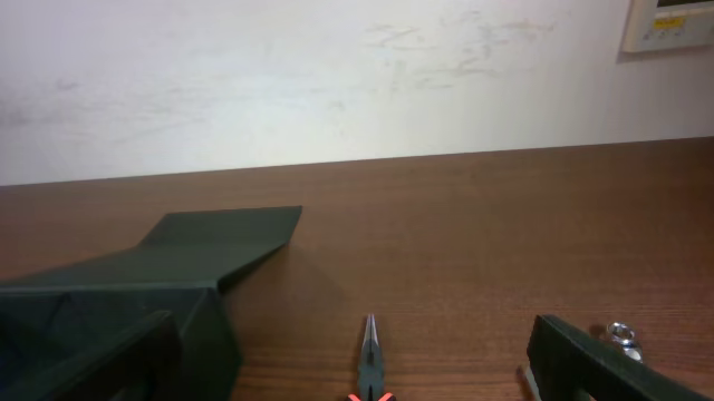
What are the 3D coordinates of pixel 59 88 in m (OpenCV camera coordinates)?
(-0.497, -0.187, 0.606)

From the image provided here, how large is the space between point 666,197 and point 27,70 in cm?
95.5

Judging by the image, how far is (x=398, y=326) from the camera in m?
0.311

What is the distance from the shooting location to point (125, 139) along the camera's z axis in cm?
64.6

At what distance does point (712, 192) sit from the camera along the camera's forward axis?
1.420 ft

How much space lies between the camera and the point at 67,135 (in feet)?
2.127

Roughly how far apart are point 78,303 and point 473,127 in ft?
1.818

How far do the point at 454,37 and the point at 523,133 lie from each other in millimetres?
194

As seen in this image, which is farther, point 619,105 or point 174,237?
point 619,105

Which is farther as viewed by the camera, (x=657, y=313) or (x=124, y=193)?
(x=124, y=193)

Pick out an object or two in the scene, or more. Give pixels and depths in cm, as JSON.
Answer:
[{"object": "beige wall panel", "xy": [668, 22], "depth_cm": 48.5}]

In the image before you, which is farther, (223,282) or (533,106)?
(533,106)

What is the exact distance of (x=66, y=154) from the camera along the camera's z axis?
66.7 cm

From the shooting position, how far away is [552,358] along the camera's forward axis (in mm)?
84

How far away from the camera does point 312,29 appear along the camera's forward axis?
53.8 centimetres

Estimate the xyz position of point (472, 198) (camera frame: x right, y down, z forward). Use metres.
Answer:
(0.157, 0.000, 0.479)

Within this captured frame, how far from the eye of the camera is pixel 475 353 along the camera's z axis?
280mm

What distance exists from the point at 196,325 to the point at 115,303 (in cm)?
8.3
